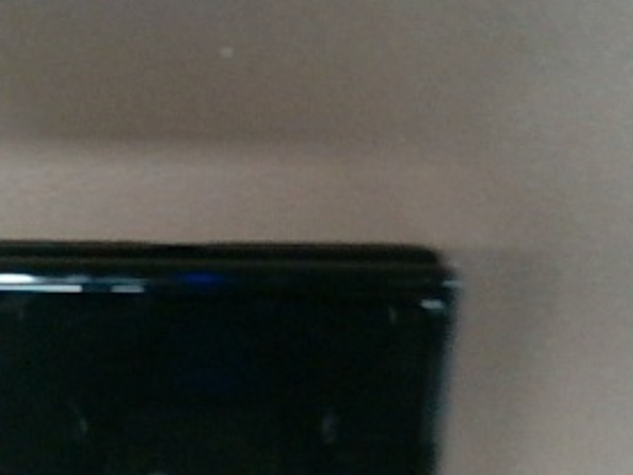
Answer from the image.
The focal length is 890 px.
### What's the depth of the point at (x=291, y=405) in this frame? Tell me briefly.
Looks like 11.7 cm.

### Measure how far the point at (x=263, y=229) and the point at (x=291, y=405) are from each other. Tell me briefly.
About 2.5 cm apart.

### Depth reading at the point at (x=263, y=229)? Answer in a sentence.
I'd say 12.3 cm.

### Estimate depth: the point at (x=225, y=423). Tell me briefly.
Roughly 11.7 cm.

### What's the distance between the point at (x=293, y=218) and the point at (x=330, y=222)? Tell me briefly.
approx 0.5 cm

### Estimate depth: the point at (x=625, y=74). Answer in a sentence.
That's 12.0 cm.

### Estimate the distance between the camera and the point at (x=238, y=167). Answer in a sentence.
I'd say 12.0 cm.

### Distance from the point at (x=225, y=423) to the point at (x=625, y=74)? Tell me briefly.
About 7.0 cm apart.

